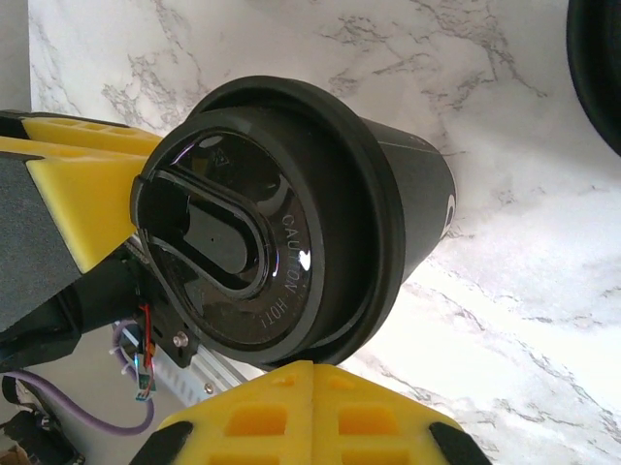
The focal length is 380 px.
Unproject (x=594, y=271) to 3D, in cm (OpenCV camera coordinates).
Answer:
(11.8, 1.5, 15.7)

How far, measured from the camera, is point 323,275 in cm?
8.4

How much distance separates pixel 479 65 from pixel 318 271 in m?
0.14

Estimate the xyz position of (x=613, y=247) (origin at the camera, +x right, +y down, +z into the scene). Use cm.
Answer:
(12.2, 0.5, 15.2)

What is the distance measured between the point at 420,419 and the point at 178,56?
0.973ft

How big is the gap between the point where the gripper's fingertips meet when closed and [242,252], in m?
0.04

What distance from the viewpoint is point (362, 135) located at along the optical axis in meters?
0.09

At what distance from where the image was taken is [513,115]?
0.535ft

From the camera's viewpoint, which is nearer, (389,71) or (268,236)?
(268,236)

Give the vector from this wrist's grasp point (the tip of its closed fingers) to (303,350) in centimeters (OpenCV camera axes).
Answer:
(-0.3, -0.4, 1.5)

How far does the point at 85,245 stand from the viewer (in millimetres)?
113

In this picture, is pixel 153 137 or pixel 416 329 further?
pixel 416 329

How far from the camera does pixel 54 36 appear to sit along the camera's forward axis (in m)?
0.39

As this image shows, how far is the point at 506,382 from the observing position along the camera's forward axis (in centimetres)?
18.6

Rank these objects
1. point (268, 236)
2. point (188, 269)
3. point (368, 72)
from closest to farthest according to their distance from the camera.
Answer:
point (268, 236)
point (188, 269)
point (368, 72)

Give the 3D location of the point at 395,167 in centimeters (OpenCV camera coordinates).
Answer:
(2.5, -2.0, 11.2)

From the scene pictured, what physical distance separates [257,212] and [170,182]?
33mm

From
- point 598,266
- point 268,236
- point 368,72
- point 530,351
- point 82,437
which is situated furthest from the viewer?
point 82,437

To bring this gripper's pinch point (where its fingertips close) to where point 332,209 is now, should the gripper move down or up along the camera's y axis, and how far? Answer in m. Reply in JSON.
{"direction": "up", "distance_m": 0.042}

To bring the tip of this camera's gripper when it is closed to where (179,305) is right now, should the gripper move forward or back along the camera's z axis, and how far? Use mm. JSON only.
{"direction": "forward", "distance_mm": 31}

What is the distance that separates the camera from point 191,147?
0.10 metres

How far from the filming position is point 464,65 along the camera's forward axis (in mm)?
171

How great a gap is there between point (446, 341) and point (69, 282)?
17.4cm

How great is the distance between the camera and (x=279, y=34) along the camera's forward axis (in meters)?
0.23

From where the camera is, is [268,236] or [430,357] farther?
[430,357]

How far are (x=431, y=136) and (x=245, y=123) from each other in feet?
0.40

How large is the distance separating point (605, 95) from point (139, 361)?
1.311 feet
